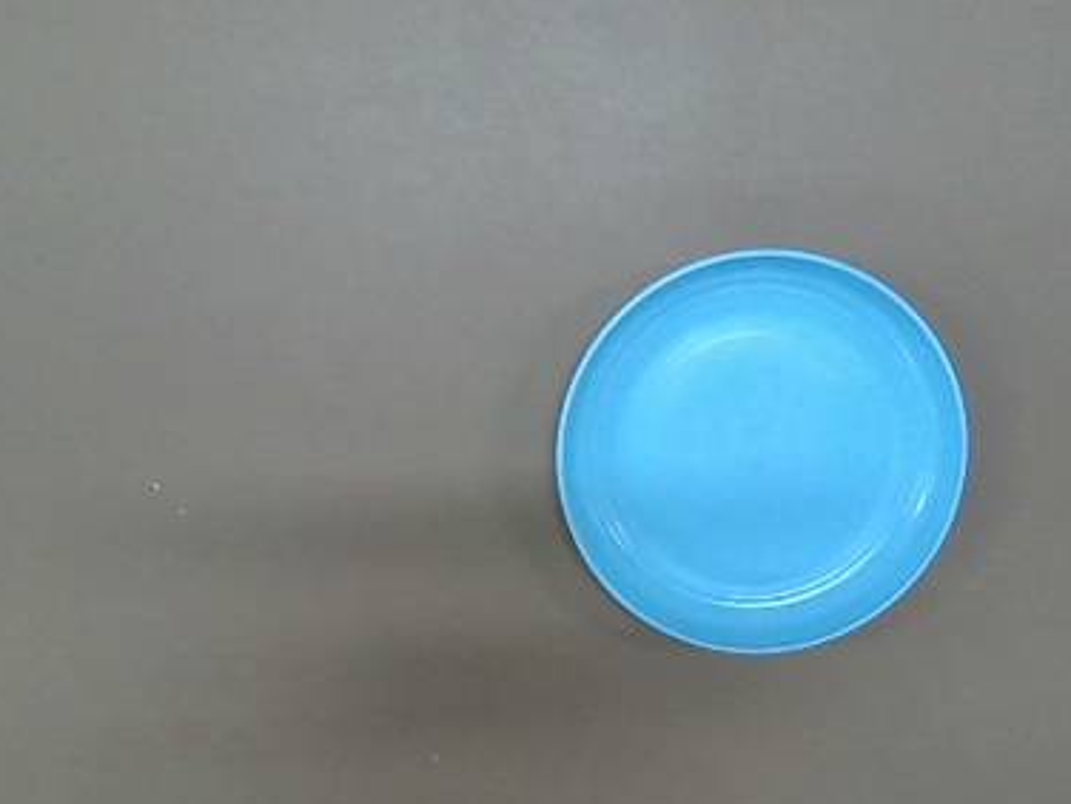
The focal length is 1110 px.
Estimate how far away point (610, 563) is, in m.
0.543
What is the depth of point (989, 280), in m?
0.539
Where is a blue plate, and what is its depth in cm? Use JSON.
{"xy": [761, 446], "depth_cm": 54.5}
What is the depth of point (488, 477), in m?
0.556
